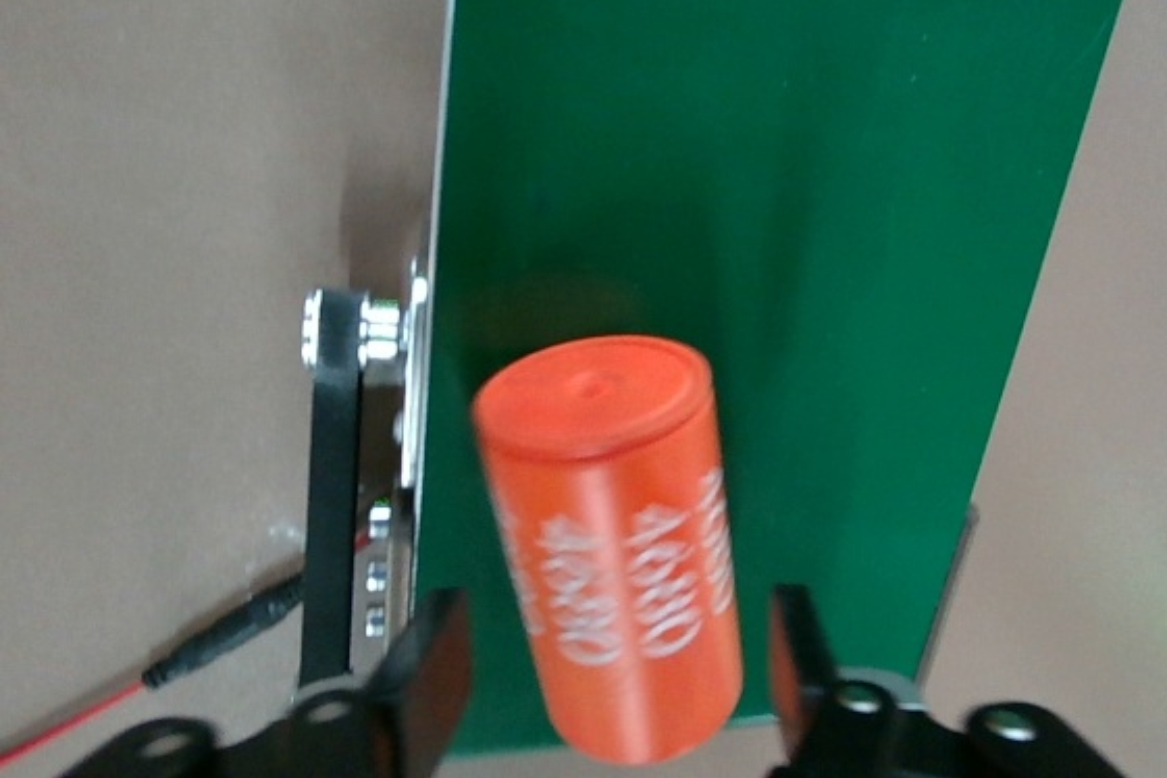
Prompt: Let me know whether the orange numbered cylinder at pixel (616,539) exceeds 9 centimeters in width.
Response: No

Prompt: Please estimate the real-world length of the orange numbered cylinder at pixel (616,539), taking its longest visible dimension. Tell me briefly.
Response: Approximately 8.7 centimeters.

